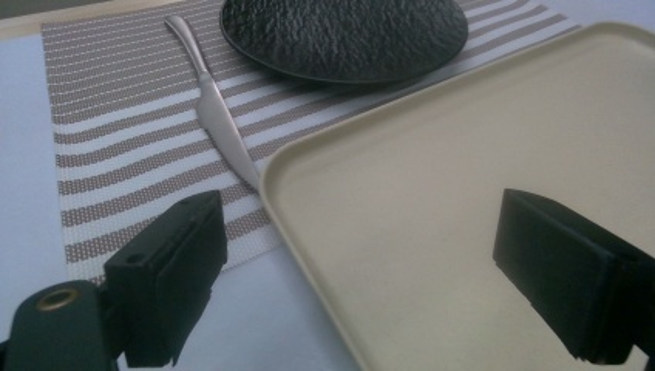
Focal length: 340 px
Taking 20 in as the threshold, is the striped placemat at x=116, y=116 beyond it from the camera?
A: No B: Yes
A: No

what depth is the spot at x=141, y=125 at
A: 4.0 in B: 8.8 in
B: 8.8 in

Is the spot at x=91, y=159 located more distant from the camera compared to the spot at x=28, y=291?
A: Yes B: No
A: Yes

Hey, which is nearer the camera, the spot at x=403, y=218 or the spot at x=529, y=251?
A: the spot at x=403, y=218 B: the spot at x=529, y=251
B: the spot at x=529, y=251

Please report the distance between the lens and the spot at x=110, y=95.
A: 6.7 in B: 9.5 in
B: 9.5 in

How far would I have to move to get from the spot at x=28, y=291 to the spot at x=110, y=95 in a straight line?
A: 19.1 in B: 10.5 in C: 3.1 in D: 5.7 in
D: 5.7 in

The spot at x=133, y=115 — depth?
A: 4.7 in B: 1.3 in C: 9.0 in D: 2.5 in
C: 9.0 in

